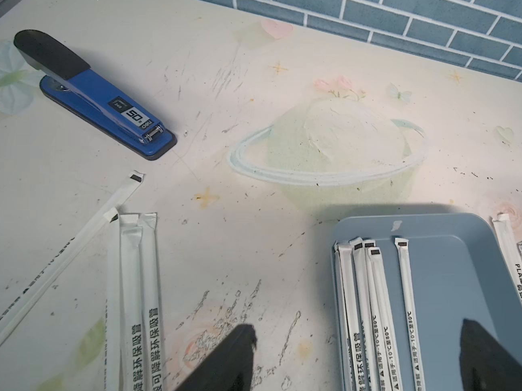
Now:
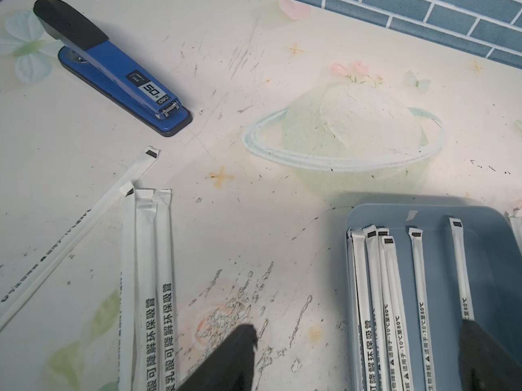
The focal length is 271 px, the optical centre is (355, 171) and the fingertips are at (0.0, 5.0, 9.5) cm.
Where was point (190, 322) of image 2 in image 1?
[178, 346]
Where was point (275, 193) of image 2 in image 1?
[261, 211]
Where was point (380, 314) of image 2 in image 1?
[369, 326]
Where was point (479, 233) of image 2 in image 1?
[463, 239]
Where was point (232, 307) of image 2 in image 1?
[220, 328]
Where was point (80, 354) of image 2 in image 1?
[64, 386]
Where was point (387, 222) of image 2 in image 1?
[373, 234]
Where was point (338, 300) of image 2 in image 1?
[327, 314]
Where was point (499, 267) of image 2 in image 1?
[484, 271]
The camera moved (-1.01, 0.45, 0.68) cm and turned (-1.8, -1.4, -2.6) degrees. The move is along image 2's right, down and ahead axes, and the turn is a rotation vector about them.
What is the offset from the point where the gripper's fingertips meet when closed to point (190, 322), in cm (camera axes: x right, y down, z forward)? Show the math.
In image 1: (178, 346)
Lens distortion: small
Without the rotation = (178, 346) rotated by (1.8, 1.4, 2.6) degrees = (183, 324)
Disparity in x = 183 - 190 = -7 px, too small to triangulate
Estimated depth ≈ 21.7 cm
Right of the camera ≈ -13.2 cm
Down from the camera ≈ 11.3 cm
From the fingertips = (right, down, depth) - fingertips = (-13.2, 11.3, 21.7) - (0.0, 5.0, 9.5) = (-13.2, 6.3, 12.2) cm
Between the fingers? no
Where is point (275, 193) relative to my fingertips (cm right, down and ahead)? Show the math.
In image 1: (261, 211)
Lens distortion: small
Without the rotation = (261, 211) rotated by (1.8, 1.4, 2.6) degrees = (267, 198)
Disparity in x = 267 - 275 = -8 px, too small to triangulate
Estimated depth ≈ 28.6 cm
Right of the camera = (x - centre x) · depth / focal length = (275 - 355) · 28.6 / 271 = -8.4 cm
Down from the camera = (y - centre y) · depth / focal length = (193 - 171) · 28.6 / 271 = 2.3 cm
From the fingertips = (right, down, depth) - fingertips = (-8.4, 2.3, 28.6) - (0.0, 5.0, 9.5) = (-8.4, -2.7, 19.1) cm
Between the fingers? no
